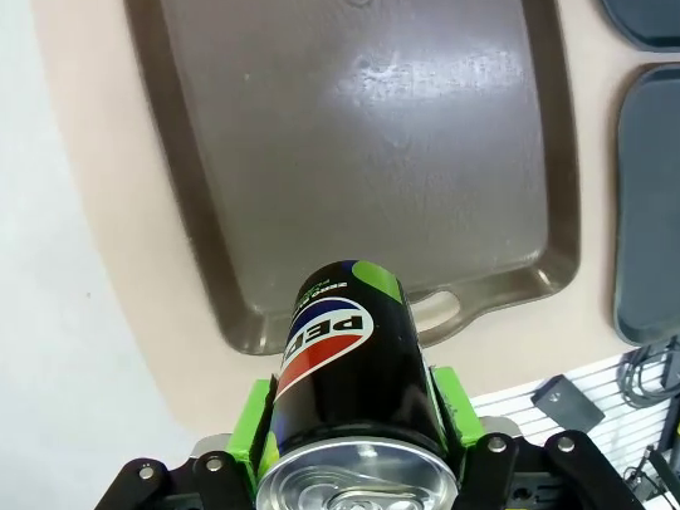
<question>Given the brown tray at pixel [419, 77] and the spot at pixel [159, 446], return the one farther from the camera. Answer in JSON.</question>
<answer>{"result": "spot at pixel [159, 446]"}</answer>
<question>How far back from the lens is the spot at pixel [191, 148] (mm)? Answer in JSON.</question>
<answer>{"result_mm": 303}</answer>
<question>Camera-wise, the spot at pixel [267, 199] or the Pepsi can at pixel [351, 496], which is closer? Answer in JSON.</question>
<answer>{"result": "Pepsi can at pixel [351, 496]"}</answer>
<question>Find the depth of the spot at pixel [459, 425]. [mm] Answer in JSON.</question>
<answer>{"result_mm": 107}</answer>
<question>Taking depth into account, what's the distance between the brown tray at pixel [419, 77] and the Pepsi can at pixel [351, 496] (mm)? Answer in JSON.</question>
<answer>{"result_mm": 272}</answer>
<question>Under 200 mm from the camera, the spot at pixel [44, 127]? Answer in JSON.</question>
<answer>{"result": false}</answer>
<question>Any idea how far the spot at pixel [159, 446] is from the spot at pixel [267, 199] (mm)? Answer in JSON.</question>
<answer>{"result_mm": 299}</answer>
